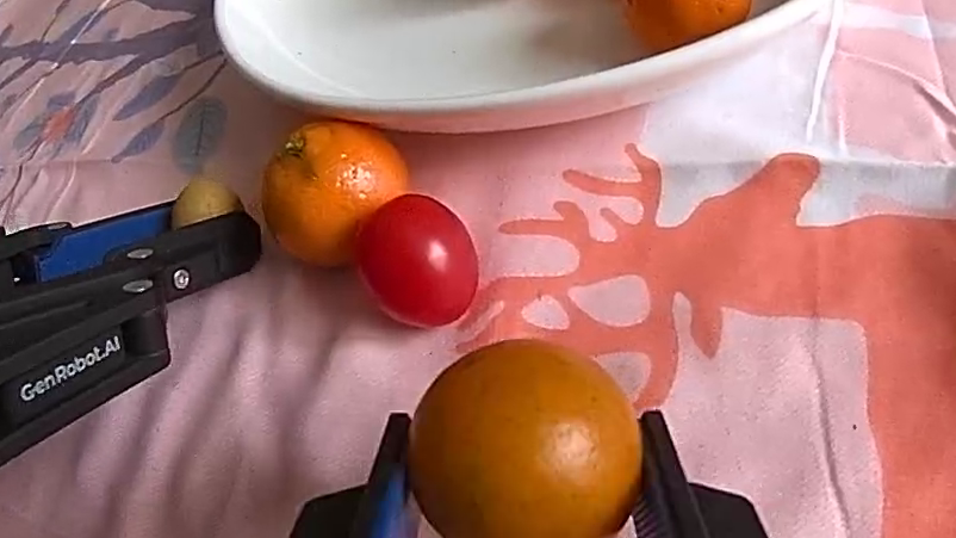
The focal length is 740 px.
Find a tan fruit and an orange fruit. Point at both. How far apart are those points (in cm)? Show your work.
Tan fruit: at (205, 202), depth ~ 20.5 cm
Orange fruit: at (525, 476), depth ~ 9.9 cm
Gap in the image plane ~ 10.7 cm
Depth gap = 20.5 - 9.9 = 10.6 cm
Distance = sqrt(gap in the image plane**2 + depth gap**2) = sqrt(10.7**2 + 10.6**2) = 15.1 cm
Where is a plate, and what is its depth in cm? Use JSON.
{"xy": [421, 43], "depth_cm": 24.3}
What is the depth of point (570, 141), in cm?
20.8
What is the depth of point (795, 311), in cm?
16.2
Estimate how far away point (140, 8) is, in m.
0.349
